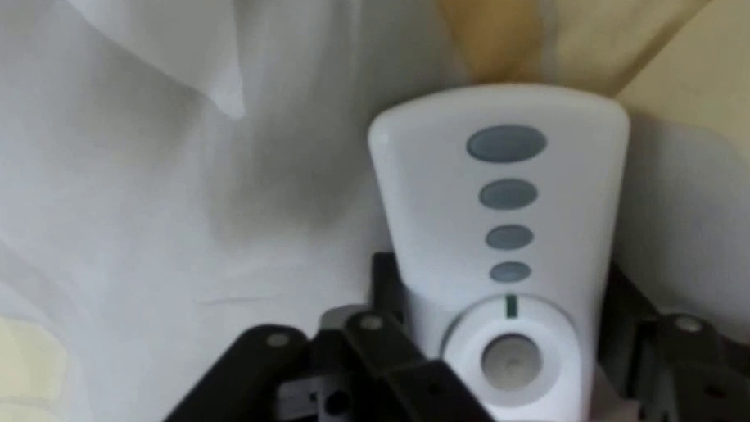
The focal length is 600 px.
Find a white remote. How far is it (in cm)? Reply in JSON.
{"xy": [505, 254], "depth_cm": 13.5}
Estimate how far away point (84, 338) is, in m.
0.176
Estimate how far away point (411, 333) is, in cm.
14.9
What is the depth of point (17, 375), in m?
0.185
